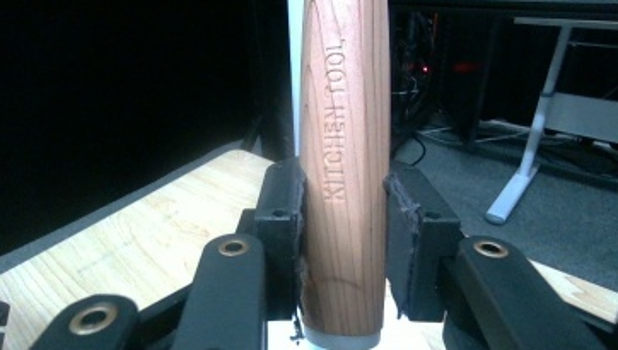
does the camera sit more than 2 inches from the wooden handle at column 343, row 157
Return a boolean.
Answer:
true
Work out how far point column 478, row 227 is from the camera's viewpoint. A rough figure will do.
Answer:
55 inches
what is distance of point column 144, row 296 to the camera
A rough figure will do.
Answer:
17 inches
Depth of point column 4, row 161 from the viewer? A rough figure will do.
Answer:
40 inches
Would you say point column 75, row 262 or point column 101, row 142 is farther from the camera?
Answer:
point column 101, row 142
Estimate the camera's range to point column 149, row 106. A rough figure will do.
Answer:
51 inches
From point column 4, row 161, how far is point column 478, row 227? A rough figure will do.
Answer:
61 inches
